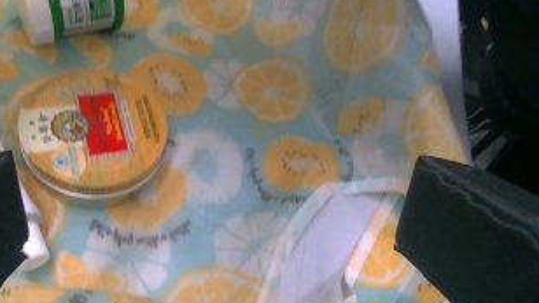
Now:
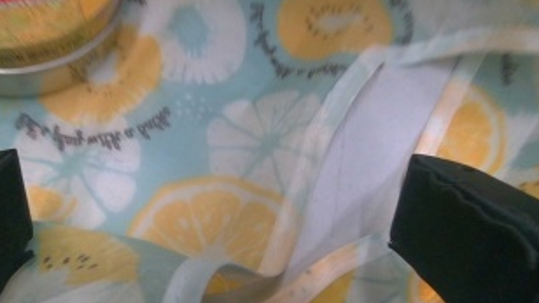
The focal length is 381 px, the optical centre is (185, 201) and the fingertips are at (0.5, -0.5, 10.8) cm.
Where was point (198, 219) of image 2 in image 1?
[208, 296]
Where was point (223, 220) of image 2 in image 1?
[224, 297]
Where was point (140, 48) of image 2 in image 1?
[172, 177]
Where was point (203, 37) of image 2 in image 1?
[214, 171]
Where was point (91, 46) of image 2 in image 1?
[145, 181]
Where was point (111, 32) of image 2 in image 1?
[156, 170]
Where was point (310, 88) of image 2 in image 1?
[282, 210]
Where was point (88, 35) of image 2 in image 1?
[144, 176]
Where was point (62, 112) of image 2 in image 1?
[120, 220]
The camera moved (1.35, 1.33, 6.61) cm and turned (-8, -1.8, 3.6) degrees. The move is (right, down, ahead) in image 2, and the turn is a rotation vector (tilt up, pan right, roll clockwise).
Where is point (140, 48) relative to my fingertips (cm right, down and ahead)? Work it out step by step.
In image 1: (172, 177)
Lens distortion: small
Without the rotation = (172, 177) rotated by (8, 1.8, -3.6) degrees = (181, 123)
Shift in y = 123 - 48 = 75 px
Pixels from centre = 123 - 201 = -78 px
Depth = (focal length · move down - pixels from centre · move ahead) / shift = (381 · 1.33 - (-78) · 6.61) / 75 = (506.73 - (-515.58)) / 75 = 1022.31 / 75 = 13.6 cm
Right of the camera = (x - centre x) · depth / focal length = (140 - 185) · 13.6 / 381 = -1.6 cm
Down from the camera = (y - centre y) · depth / focal length = (48 - 201) · 13.6 / 381 = -5.5 cm
From the fingertips = (right, down, depth) - fingertips = (-1.6, -5.5, 13.6) - (0.5, -0.5, 10.8) = (-2.1, -5.0, 2.8) cm
Would closing now pinch that exact spot? no
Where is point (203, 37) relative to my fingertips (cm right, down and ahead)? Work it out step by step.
In image 1: (214, 171)
Lens distortion: small
Without the rotation = (214, 171) rotated by (8, 1.8, -3.6) degrees = (223, 114)
Shift in y = 114 - 37 = 77 px
Pixels from centre = 114 - 201 = -87 px
Depth = (focal length · move down - pixels from centre · move ahead) / shift = (381 · 1.33 - (-87) · 6.61) / 77 = (506.73 - (-575.07)) / 77 = 1081.8 / 77 = 14.0 cm
Right of the camera = (x - centre x) · depth / focal length = (203 - 185) · 14.0 / 381 = 0.7 cm
Down from the camera = (y - centre y) · depth / focal length = (37 - 201) · 14.0 / 381 = -6.0 cm
From the fingertips = (right, down, depth) - fingertips = (0.7, -6.0, 14.0) - (0.5, -0.5, 10.8) = (0.2, -5.5, 3.2) cm
Would closing now pinch that exact spot? no
